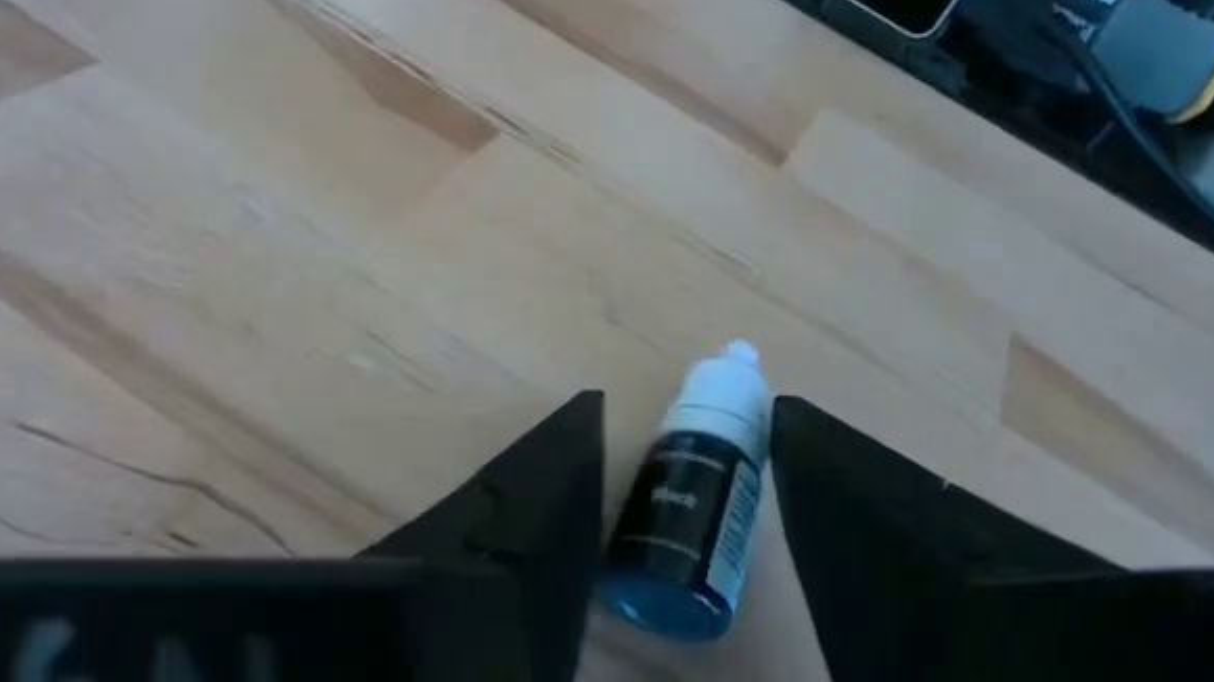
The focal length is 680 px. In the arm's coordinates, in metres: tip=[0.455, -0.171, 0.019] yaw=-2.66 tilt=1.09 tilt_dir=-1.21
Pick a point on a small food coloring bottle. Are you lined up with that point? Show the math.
Small food coloring bottle: pixel (685, 505)
Spot straight below the gripper: (701, 428)
Offset right in the image ~ -0.006 m
Offset up in the image ~ -0.018 m
Image right, in the arm's axes = (cos(yaw), sin(yaw)) = (cos(-2.66), sin(-2.66)) = (-0.886, -0.463)
Image up, in the arm's axes = (-sin(yaw), cos(yaw)) = (0.463, -0.886)
Move = offset right * image right + offset up * image up = -0.006 * (-0.886, -0.463) + (-0.018) * (0.463, -0.886) = (-0.003, 0.019) m
New position = tip + move = (0.455, -0.171) + (-0.003, 0.019) = (0.452, -0.152) m
Distance to move = sqrt((-0.003)**2 + 0.019**2) = 0.019 m
Lined up (within 0.02 m)? 0.019 < 0.02, so yes
